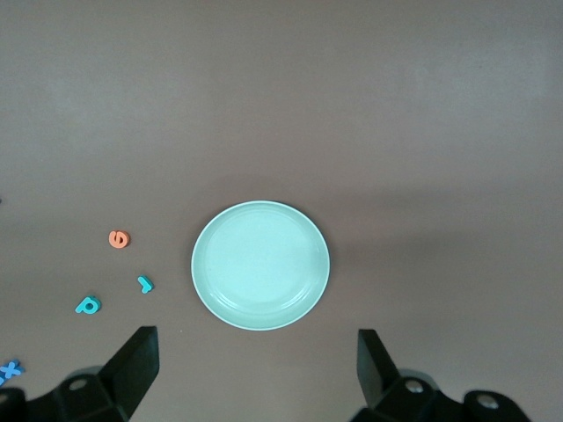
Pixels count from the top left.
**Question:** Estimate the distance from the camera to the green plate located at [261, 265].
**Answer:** 510 mm

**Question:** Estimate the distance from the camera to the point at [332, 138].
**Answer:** 478 mm

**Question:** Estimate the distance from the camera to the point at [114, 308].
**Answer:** 515 mm

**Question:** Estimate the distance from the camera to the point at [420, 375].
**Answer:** 571 mm

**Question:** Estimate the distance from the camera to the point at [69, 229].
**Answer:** 485 mm

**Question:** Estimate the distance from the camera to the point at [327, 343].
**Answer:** 548 mm

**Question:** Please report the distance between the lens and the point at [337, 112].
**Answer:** 471 mm

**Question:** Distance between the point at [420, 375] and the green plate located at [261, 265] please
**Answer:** 335 mm

